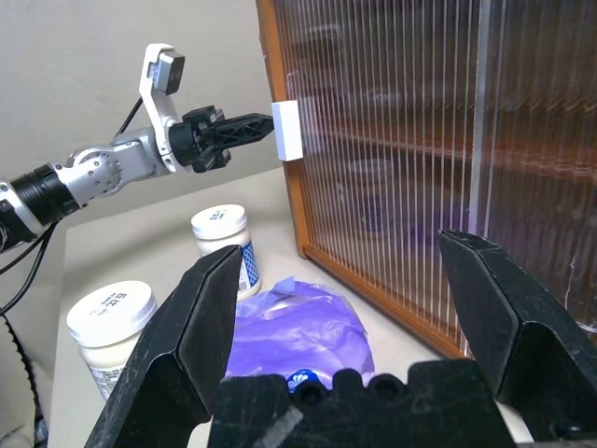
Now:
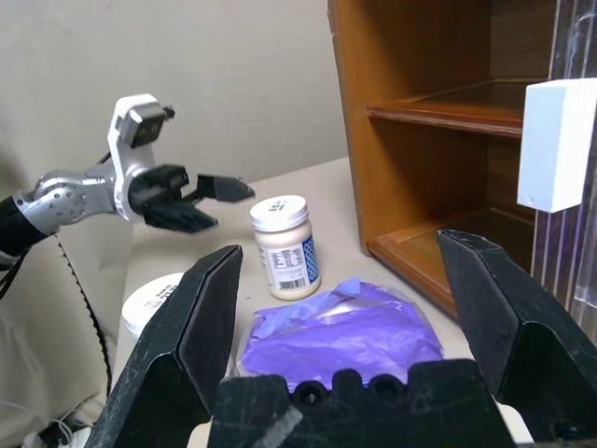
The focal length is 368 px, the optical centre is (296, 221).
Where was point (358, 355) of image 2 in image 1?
[294, 344]
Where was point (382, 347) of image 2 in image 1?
[315, 335]
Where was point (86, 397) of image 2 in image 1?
[10, 430]
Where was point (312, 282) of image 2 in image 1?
[252, 285]
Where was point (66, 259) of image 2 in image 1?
out of view
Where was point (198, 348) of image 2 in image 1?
on the gripper
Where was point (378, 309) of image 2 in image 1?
[311, 303]
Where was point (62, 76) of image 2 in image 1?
out of view
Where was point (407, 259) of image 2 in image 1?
[338, 260]
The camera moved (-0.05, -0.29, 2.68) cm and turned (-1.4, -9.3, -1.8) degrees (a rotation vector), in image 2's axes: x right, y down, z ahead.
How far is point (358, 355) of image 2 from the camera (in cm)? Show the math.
In image 1: (294, 344)
Lens distortion: small
With the camera's turn undone = (294, 344) rotated by (1.4, 9.3, 1.8) degrees = (350, 336)
Parallax in y = 336 - 355 = -19 px
Pixels from centre = 336 - 221 = 115 px
Depth = (focal length × move down - pixels from centre × move ahead) / parallax = (368 × (-0.29) - 115 × 2.68) / (-19) = (-106.72 - 308.2) / (-19) = -414.92 / (-19) = 21.8 cm
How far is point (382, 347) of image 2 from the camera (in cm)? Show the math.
In image 1: (315, 335)
Lens distortion: small
With the camera's turn undone = (315, 335) rotated by (1.4, 9.3, 1.8) degrees = (372, 329)
Parallax in y = 329 - 347 = -18 px
Pixels from centre = 329 - 221 = 108 px
Depth = (focal length × move down - pixels from centre × move ahead) / parallax = (368 × (-0.29) - 108 × 2.68) / (-18) = (-106.72 - 289.44) / (-18) = -396.16 / (-18) = 22.0 cm
